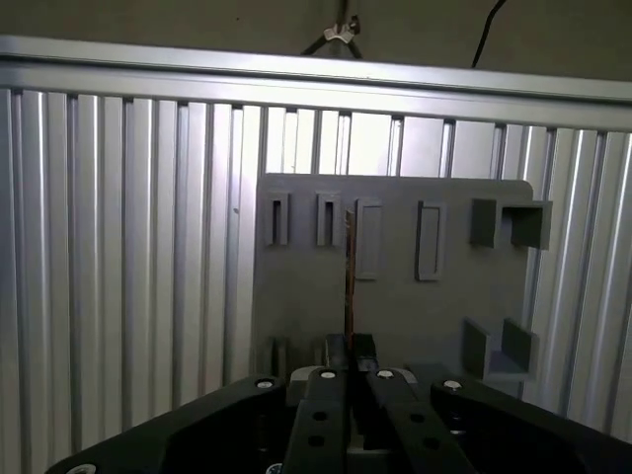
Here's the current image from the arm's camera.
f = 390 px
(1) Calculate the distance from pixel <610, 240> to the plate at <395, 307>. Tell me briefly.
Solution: The actual distance between pixel <610, 240> and the plate at <395, 307> is close to 17.9 centimeters.
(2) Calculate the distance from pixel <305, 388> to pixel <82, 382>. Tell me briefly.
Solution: The actual distance between pixel <305, 388> and pixel <82, 382> is close to 27.3 centimeters.
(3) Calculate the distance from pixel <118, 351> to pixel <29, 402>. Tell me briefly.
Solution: The actual distance between pixel <118, 351> and pixel <29, 402> is close to 8.6 centimeters.
